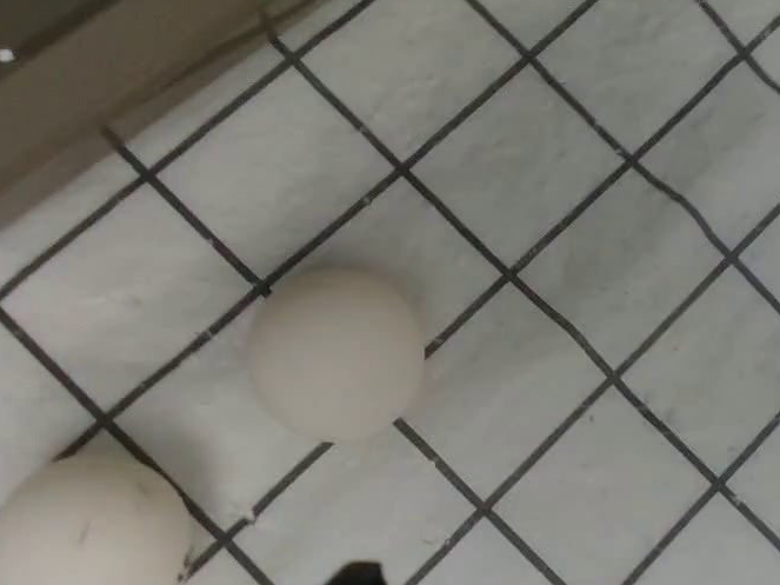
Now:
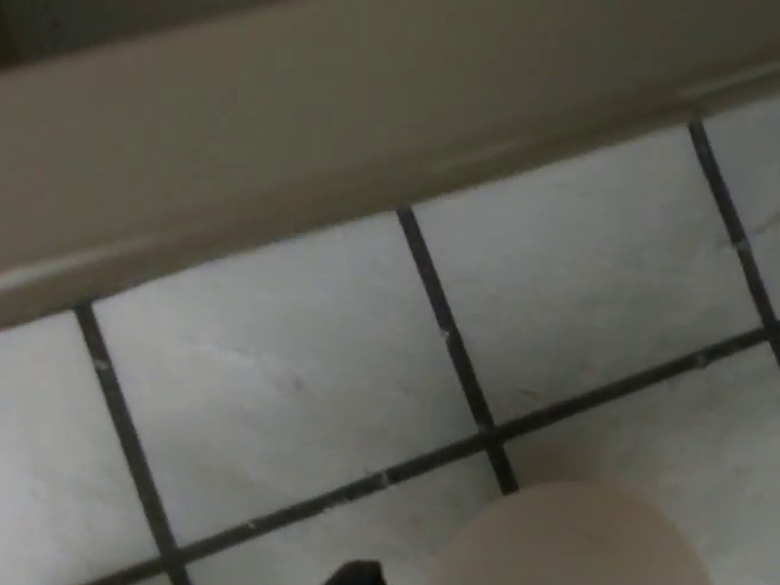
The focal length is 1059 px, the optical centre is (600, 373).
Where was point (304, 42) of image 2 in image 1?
[45, 67]
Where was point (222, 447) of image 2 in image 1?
[107, 351]
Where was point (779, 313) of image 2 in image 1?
[400, 158]
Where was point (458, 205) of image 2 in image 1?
[186, 168]
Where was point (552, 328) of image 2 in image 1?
[271, 215]
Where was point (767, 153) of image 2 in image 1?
[355, 71]
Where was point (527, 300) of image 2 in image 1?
[249, 205]
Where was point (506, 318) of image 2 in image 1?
[241, 219]
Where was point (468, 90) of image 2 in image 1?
[117, 61]
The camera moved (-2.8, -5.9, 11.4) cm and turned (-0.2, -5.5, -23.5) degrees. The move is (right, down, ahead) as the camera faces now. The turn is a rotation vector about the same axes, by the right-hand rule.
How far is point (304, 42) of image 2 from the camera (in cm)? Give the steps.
In image 1: (45, 67)
Lens distortion: small
Without the rotation = (45, 67) rotated by (0.2, 5.5, 23.5) degrees = (325, -94)
Shift in y = -94 - 42 = -136 px
Pixels from centre = -94 - 373 = -467 px
Depth = (focal length * move down - pixels from centre * move ahead) / shift = (1059 * (-5.9) - (-467) * 11.4) / (-136) = (-6248.1 - (-5323.8)) / (-136) = -924.3 / (-136) = 6.8 cm
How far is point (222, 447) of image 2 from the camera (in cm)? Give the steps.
In image 1: (107, 351)
Lens distortion: small
Without the rotation = (107, 351) rotated by (0.2, 5.5, 23.5) degrees = (271, 181)
Shift in y = 181 - 447 = -266 px
Pixels from centre = 181 - 373 = -192 px
Depth = (focal length * move down - pixels from centre * move ahead) / shift = (1059 * (-5.9) - (-192) * 11.4) / (-266) = (-6248.1 - (-2188.8)) / (-266) = -4059.3 / (-266) = 15.3 cm
